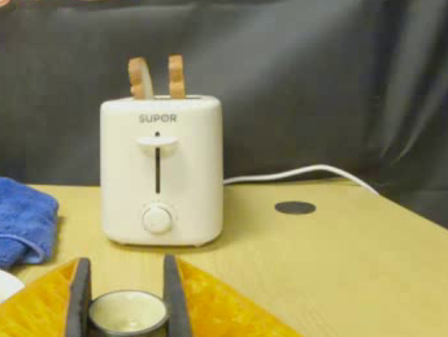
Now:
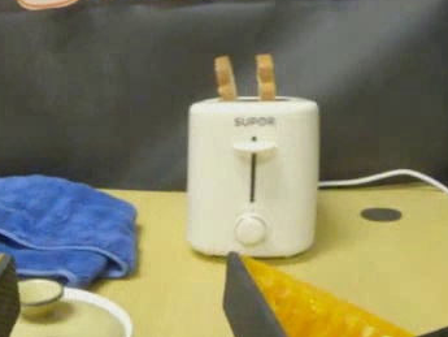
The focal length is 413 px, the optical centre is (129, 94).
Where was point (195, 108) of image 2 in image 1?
[106, 106]
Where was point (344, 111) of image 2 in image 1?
[260, 109]
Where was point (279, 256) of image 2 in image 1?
[187, 245]
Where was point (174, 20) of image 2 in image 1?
[98, 21]
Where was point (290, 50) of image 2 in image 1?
[208, 51]
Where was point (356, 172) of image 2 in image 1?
[274, 167]
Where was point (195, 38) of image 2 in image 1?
[117, 39]
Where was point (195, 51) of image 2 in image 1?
[117, 51]
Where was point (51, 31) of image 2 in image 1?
out of view
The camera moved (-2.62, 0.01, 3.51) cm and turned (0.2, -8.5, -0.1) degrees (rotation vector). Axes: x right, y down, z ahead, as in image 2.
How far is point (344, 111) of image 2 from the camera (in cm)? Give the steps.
Same point in image 1: (260, 109)
Lens distortion: too large to triangulate
Depth by eye ≈ 63.5 cm
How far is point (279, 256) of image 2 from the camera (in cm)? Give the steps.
Same point in image 1: (187, 245)
Lens distortion: too large to triangulate
Depth by eye ≈ 35.9 cm
